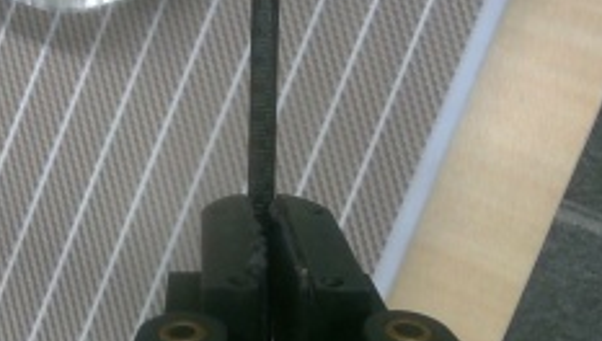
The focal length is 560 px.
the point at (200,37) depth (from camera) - 14.9 cm
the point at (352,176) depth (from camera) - 15.1 cm
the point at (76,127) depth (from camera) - 14.5 cm
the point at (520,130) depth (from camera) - 17.3 cm
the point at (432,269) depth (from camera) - 16.8 cm
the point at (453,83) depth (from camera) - 15.5 cm
